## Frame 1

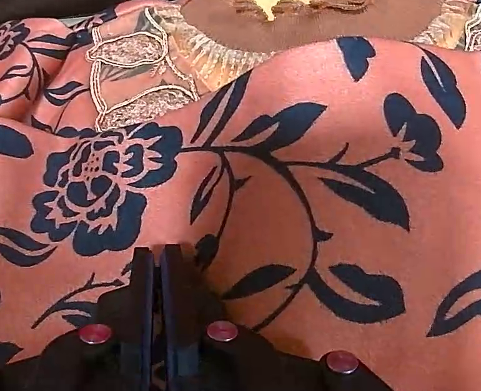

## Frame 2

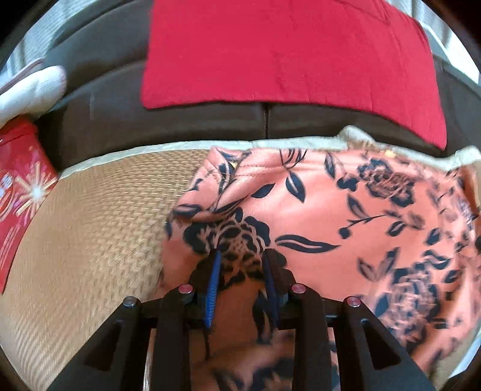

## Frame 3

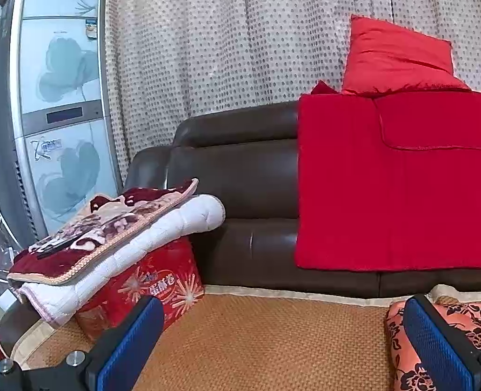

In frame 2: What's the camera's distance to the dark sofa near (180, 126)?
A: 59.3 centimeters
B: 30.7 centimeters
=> B
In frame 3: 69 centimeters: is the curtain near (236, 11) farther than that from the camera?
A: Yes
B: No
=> A
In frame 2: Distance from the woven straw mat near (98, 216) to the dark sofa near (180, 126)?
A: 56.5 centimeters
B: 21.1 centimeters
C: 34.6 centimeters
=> B
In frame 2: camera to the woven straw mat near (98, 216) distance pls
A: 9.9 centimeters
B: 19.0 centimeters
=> B
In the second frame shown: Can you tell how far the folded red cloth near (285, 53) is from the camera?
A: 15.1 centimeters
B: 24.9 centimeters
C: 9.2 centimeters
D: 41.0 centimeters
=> B
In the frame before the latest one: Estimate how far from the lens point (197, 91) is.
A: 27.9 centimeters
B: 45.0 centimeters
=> A
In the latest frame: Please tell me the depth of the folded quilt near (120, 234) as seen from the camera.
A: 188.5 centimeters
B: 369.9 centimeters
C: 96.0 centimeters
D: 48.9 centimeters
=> D
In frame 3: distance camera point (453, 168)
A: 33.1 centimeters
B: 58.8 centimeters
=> B
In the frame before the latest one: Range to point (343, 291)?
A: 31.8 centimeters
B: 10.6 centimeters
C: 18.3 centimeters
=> B
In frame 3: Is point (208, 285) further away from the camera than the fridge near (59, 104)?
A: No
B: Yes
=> A
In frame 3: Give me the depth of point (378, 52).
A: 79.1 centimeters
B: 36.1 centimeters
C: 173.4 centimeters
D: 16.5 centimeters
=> A
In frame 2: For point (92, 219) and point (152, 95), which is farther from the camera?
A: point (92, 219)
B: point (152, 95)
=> B
